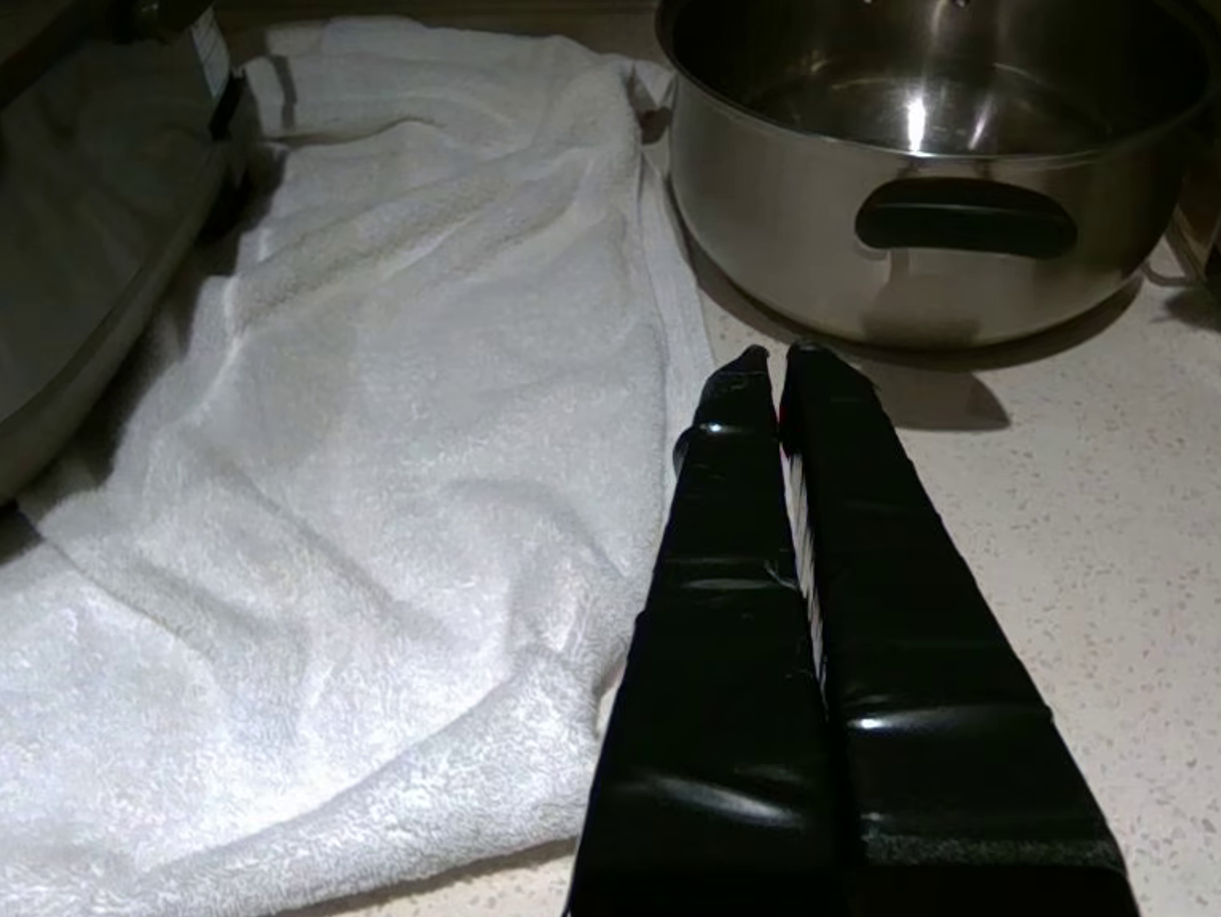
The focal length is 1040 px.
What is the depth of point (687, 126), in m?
0.442
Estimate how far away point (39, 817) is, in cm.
30.0
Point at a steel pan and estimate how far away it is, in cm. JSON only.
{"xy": [944, 115], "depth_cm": 54.6}
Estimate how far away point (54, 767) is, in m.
0.311
